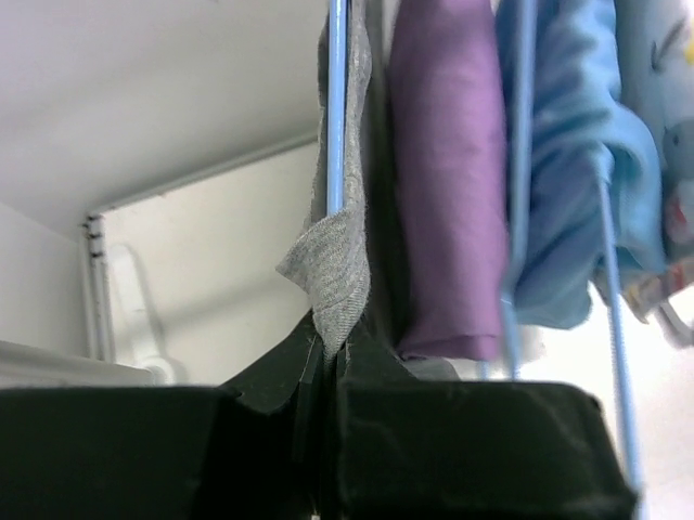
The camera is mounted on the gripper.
pixel (61, 317) depth (from camera) (centimetres):
59.9
Distance (pixel (21, 261), pixel (42, 115)) (centimetres):
21.1
3D distance between pixel (136, 248) and pixel (474, 44) (centimetres):
49.7
3D distance between pixel (294, 231) and pixel (61, 317) (centimetres):
36.9
depth reading for pixel (42, 115) (centimetres):
47.0
farther item, pixel (638, 235) vs pixel (21, 261):
pixel (21, 261)
more remote of pixel (294, 231) and pixel (474, 44):
pixel (294, 231)
pixel (136, 248) depth (from camera) (centimetres):
55.2
